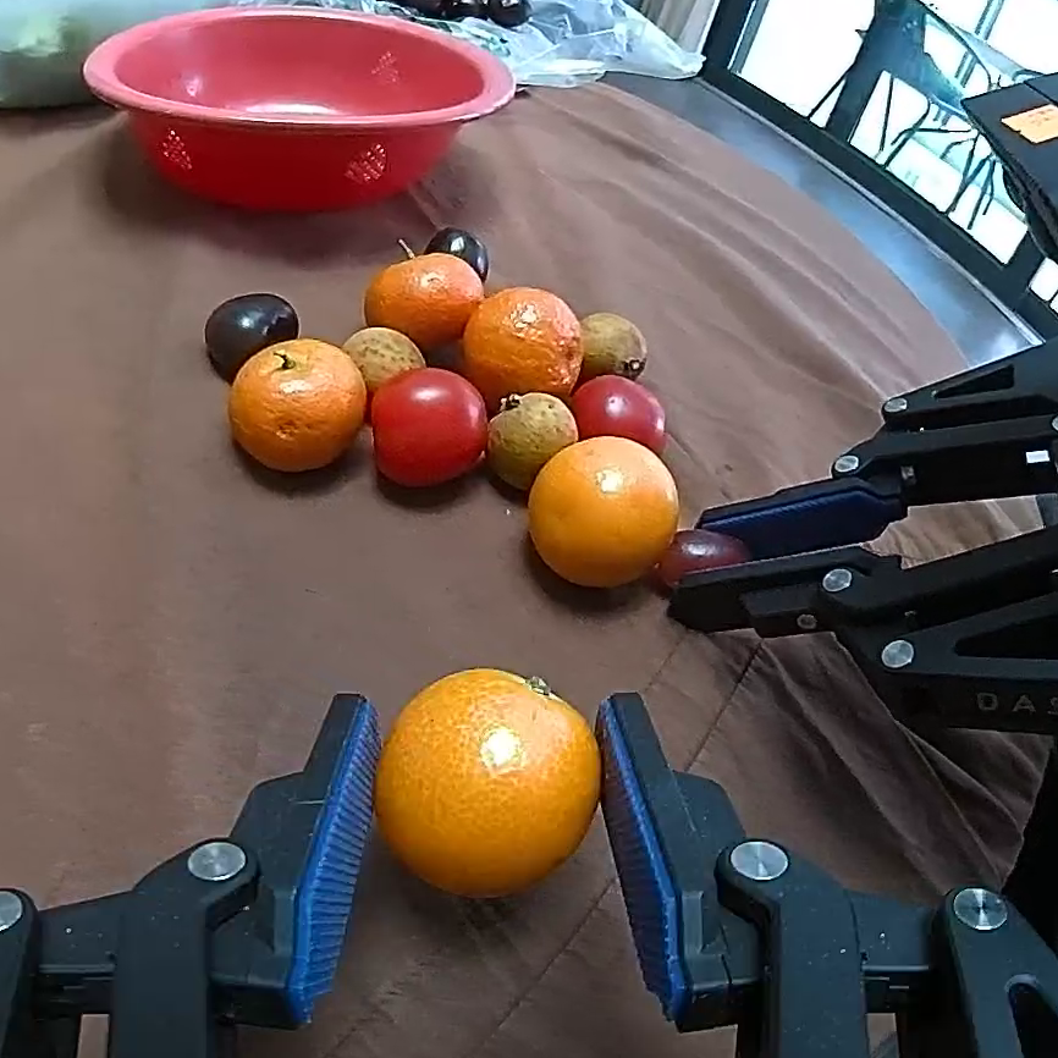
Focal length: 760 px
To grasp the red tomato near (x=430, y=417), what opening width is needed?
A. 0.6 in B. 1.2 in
B
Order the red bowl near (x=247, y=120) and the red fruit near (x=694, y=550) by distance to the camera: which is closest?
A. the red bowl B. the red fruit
B
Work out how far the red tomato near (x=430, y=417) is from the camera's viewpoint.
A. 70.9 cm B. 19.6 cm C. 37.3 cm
B
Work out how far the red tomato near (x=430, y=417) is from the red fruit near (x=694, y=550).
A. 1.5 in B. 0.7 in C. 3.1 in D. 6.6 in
C
